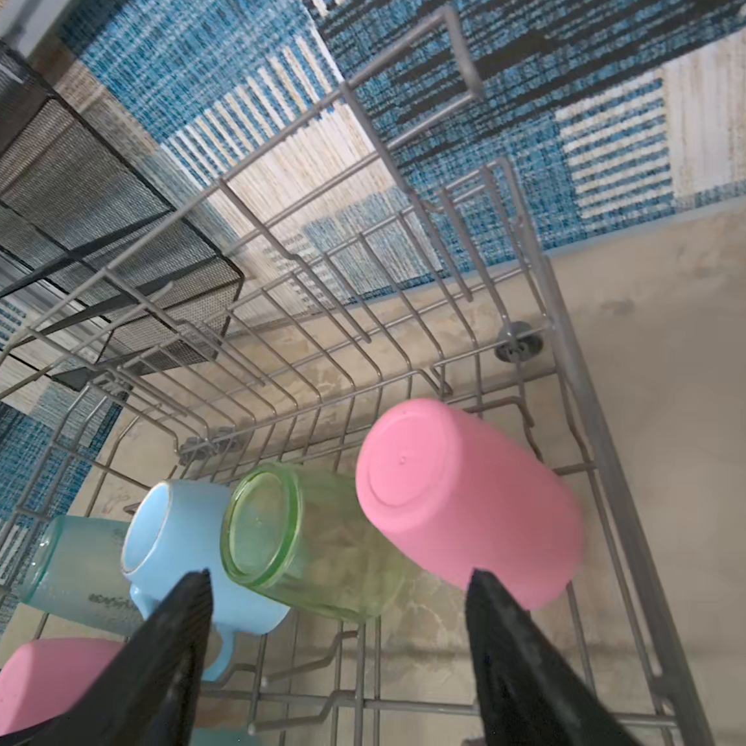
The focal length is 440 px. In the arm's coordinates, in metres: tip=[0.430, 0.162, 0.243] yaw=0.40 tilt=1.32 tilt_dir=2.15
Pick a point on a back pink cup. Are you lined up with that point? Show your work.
Back pink cup: pixel (470, 500)
Where the gripper would land if lowered straight down: (574, 733)
Error right in the image ≈ 0.012 m, after correcting for the viewing angle (in raw pixels, the point is left of the landing spot)
Error up in the image ≈ 0.054 m
Image right, in the arm's axes = (cos(yaw), sin(yaw)) = (cos(0.40), sin(0.40)) = (0.921, 0.389)
Image up, in the arm's axes = (-sin(yaw), cos(yaw)) = (-0.389, 0.921)
Move = error right × image right + error up × image up = 0.012 × (0.921, 0.389) + 0.054 × (-0.389, 0.921) = (-0.010, 0.054) m
Goal = tip + move = (0.430, 0.162) + (-0.010, 0.054) = (0.420, 0.216) m
Distance to move = √((-0.010)² + 0.054²) = 0.055 m
Lined up (within 0.02 m)? 0.055 ≥ 0.02, so no
